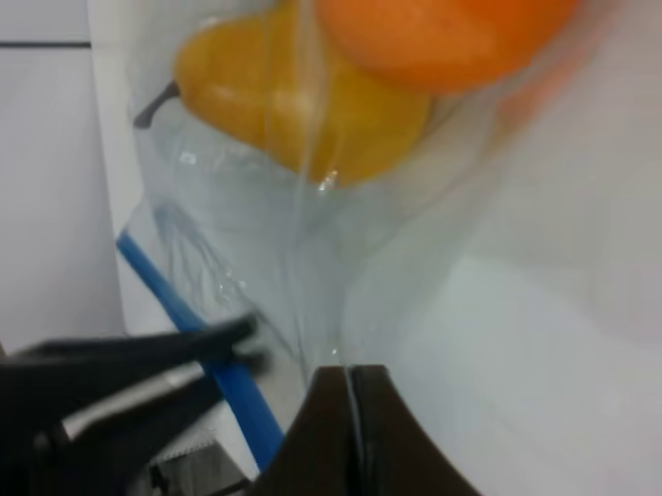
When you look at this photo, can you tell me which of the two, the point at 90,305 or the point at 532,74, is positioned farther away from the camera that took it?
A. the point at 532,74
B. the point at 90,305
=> B. the point at 90,305
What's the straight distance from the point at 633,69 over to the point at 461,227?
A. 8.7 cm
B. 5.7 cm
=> A. 8.7 cm
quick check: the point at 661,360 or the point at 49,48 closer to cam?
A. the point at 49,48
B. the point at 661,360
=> B. the point at 661,360
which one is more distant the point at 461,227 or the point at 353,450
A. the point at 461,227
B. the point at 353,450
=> A. the point at 461,227
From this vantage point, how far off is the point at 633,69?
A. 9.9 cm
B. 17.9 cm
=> B. 17.9 cm
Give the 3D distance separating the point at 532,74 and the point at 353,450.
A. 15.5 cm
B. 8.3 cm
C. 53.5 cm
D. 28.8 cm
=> A. 15.5 cm
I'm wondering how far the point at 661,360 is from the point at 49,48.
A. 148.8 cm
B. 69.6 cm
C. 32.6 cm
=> B. 69.6 cm
